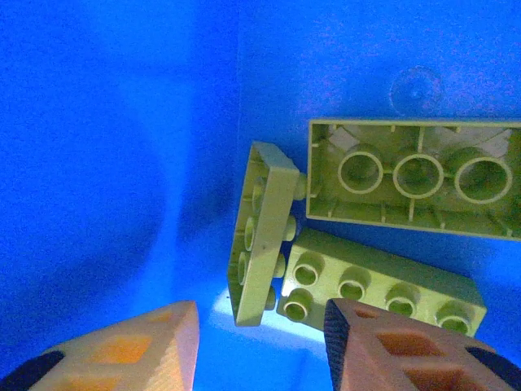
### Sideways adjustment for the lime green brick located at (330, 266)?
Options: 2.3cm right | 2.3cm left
2.3cm right

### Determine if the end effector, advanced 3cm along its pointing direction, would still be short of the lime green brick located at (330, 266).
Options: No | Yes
No

